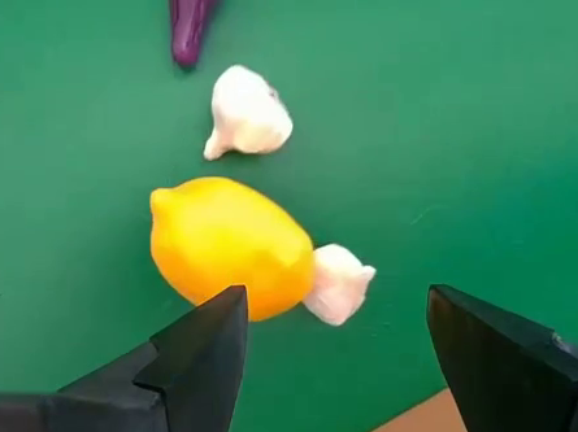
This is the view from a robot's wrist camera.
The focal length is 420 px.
how do i move the hand so it points straight at the yellow lemon, left/right and up/down
Measure in cm. No need to be exact. Reply in plain English. -> Needs 3 centimetres left and 0 centimetres up to point at the yellow lemon.
lateral delta fingertips to the purple eggplant
Measure in cm. No need to be exact. Tell me briefly. -> Maybe 5 centimetres left.
How much should the hand move up or down, in its own frame, to line up with the purple eggplant? Measure in cm. No need to be exact. Tell me briefly. -> You need 8 centimetres up.
How far forward along the gripper's pointing direction does the purple eggplant sit relative to the gripper's fingertips? Measure in cm. No need to be exact. Tell me briefly. -> The purple eggplant: 9 centimetres.
Distance of the garlic bulb from the gripper fingertips? Measure in cm. No need to be exact. Tell me briefly. -> Looks like 8 centimetres.
